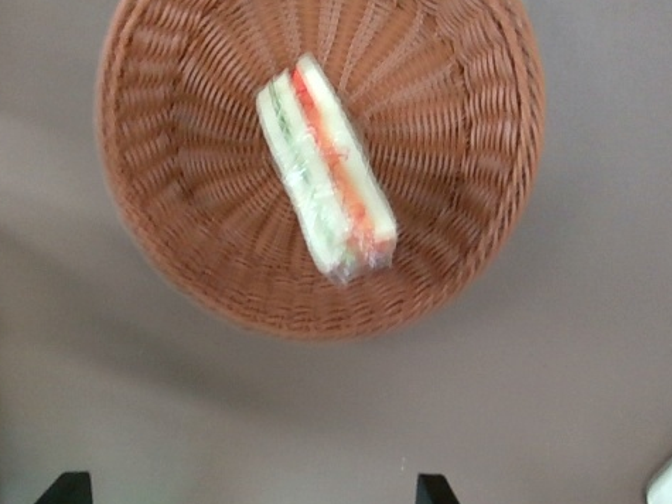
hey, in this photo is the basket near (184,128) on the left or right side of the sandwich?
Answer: left
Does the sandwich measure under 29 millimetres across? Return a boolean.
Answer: false
